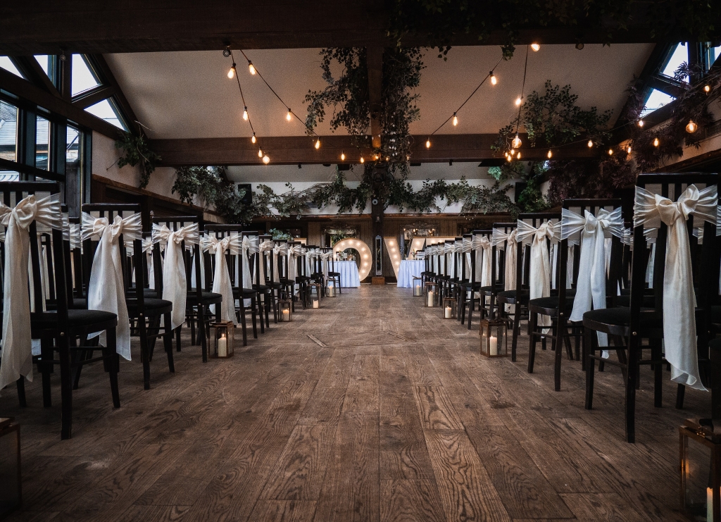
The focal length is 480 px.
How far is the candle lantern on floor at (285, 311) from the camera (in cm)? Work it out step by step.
Edge pixels: (284, 299), (284, 321)
Actual size ≈ 26.6 cm
Apparent size = 321 − 299 = 22 px
Distance = focal length × actual size ÷ apparent size = 480 × 26.6 ÷ 22 = 580.4 cm
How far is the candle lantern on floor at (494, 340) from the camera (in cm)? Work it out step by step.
Edge pixels: (493, 319), (493, 356)
Actual size ≈ 26.4 cm
Apparent size = 356 − 319 = 37 px
Distance = focal length × actual size ÷ apparent size = 480 × 26.4 ÷ 37 = 342.5 cm
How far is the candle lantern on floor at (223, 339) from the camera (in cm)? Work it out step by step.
Edge pixels: (222, 321), (221, 358)
Actual size ≈ 26.5 cm
Apparent size = √((222 − 221)² + (358 − 321)²) = 37 px
Distance = focal length × actual size ÷ apparent size = 480 × 26.5 ÷ 37 = 343.8 cm
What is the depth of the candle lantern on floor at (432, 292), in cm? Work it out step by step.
Edge pixels: (430, 281), (431, 307)
Actual size ≈ 40.7 cm
Apparent size = √((431 − 430)² + (307 − 281)²) = 26 px
Distance = focal length × actual size ÷ apparent size = 480 × 40.7 ÷ 26 = 751.4 cm
